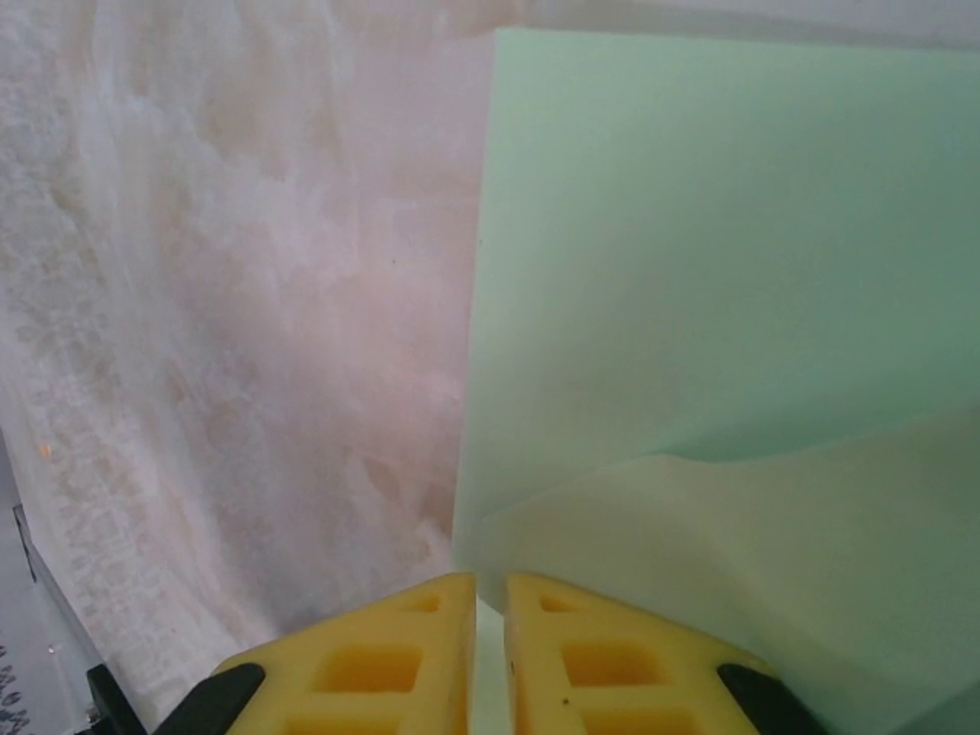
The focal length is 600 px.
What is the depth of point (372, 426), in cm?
10.7
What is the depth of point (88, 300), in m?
0.208
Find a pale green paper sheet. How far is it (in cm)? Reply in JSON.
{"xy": [729, 259], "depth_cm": 5.8}
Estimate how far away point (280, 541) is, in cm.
14.7
